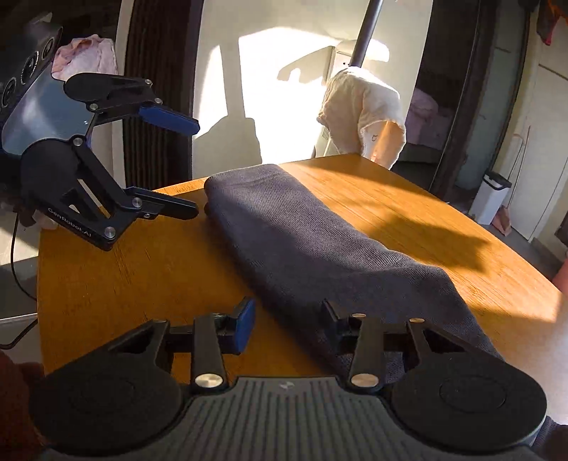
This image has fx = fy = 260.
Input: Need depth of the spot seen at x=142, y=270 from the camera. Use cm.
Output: ~19.5 centimetres.
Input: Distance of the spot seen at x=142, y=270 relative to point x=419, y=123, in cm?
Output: ~215.7 centimetres.
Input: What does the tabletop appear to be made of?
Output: The tabletop appears to be made of wood.
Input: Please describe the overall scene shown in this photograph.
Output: A dark piece of fabric lies on an orange-brown surface, with a black gripper with blue-tipped fingers in the foreground and another similar one reaching in from the left. Sunlight casts bright patches and shadows across the surface and the pale wall behind it. Further back there are a white cloth, a dark doorway and a small white bin.
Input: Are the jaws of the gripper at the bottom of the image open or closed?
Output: The jaws of the gripper are open.
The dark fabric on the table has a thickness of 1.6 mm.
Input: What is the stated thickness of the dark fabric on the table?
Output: The stated thickness of the dark fabric is 1.6 mm.
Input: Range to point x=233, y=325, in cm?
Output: ~9.7 centimetres.
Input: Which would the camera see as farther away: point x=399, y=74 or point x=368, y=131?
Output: Point x=399, y=74.
